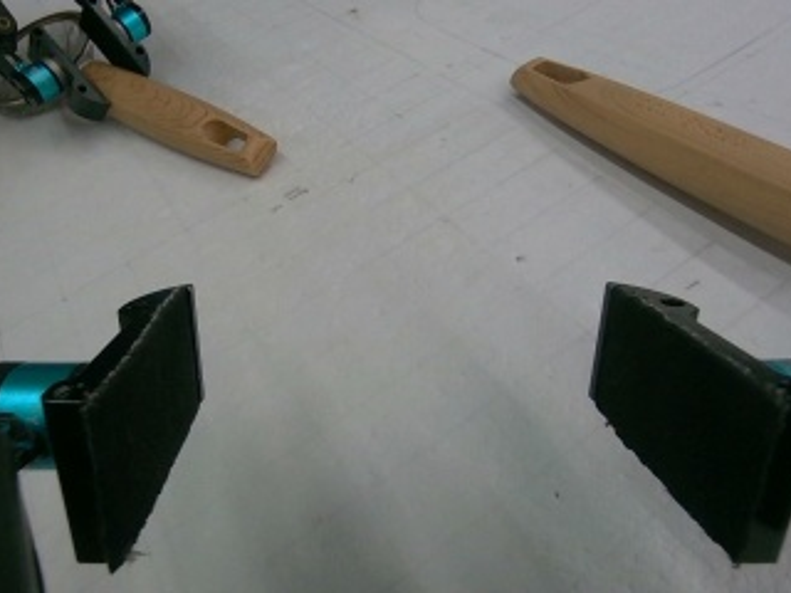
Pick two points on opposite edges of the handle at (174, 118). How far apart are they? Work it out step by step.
Actual size ~ 2.3 cm
Edge pixels: (163, 144), (185, 94)
Size in pixels = sqrt((185 - 163)**2 + (144 - 94)**2) = 55 px
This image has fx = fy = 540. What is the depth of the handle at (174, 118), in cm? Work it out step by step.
Distance = focal length * actual size / size in pixels = 540 * 2.3 / 55 = 22.6 cm
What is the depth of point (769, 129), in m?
0.173
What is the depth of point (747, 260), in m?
0.144
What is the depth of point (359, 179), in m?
0.196
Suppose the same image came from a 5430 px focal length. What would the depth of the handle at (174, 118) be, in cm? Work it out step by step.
Distance = focal length * actual size / size in pixels = 5430 * 2.3 / 55 = 227.1 cm
